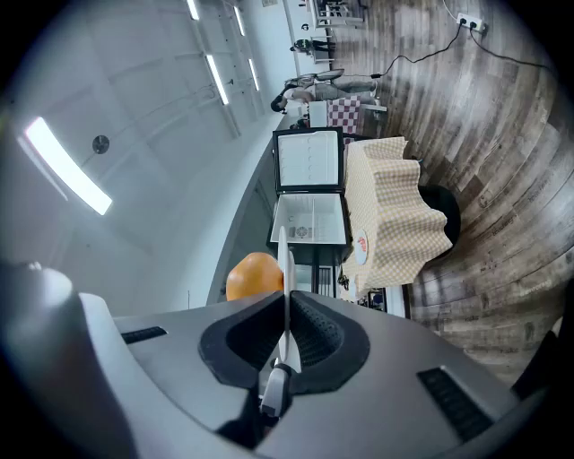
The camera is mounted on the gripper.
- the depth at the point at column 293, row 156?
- 85.7 centimeters.
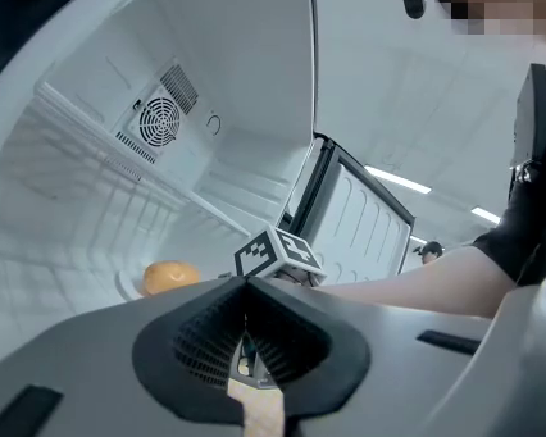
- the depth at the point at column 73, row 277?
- 17.7 centimeters.
